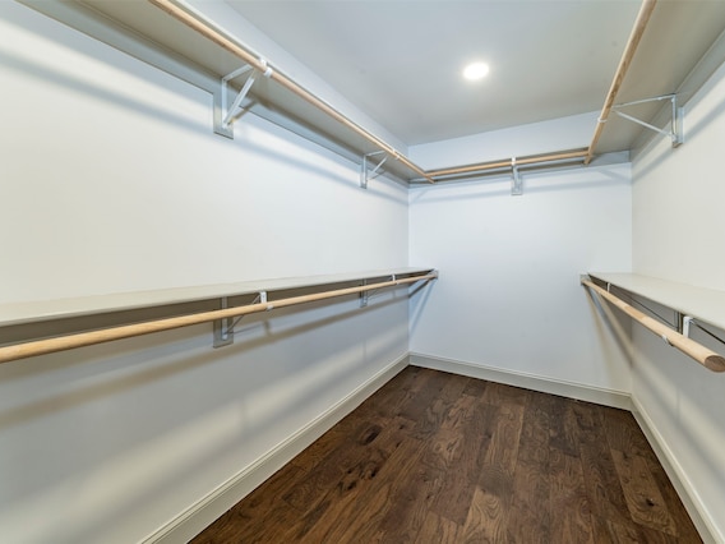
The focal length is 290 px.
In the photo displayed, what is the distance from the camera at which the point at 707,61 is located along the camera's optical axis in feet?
3.74

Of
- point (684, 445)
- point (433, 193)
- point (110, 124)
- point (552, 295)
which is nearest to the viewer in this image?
point (110, 124)

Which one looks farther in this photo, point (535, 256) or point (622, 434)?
point (535, 256)

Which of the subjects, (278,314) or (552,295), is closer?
(278,314)

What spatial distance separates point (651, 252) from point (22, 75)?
3011mm

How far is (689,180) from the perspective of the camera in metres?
1.31

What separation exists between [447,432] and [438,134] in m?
2.55

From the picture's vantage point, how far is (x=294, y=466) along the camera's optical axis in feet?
5.57

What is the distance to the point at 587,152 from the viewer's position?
2.00 metres

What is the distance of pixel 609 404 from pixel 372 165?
9.05 ft

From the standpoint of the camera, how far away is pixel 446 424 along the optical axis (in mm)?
2061

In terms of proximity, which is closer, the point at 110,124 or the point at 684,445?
the point at 110,124

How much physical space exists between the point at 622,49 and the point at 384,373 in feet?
9.06

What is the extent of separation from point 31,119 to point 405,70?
175cm

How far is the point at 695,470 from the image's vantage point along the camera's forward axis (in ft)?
4.13

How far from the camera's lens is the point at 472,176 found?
273cm

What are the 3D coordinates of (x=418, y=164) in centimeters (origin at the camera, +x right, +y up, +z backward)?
(60, 114, -302)

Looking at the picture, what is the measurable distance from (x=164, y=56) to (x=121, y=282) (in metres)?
0.91

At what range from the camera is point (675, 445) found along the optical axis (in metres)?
1.45

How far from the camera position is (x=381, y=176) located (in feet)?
8.69

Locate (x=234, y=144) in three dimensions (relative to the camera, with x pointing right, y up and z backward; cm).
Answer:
(-62, 62, -145)

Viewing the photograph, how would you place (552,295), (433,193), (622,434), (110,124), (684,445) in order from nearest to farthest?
(110,124)
(684,445)
(622,434)
(552,295)
(433,193)

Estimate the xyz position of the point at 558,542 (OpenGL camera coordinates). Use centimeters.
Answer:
(85, -116, -120)
